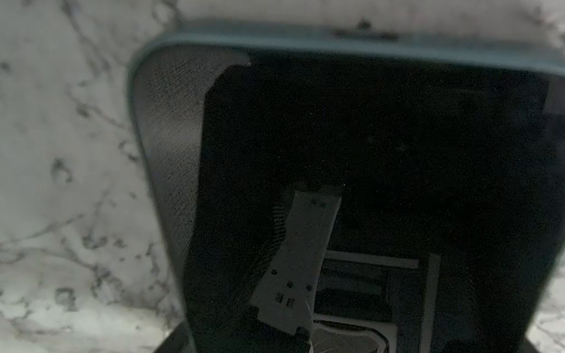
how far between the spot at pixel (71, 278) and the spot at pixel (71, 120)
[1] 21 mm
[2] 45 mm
2
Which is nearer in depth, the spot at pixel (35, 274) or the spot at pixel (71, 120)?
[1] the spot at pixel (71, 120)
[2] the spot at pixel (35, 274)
1
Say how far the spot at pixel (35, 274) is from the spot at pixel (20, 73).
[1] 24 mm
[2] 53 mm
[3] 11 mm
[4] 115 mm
2
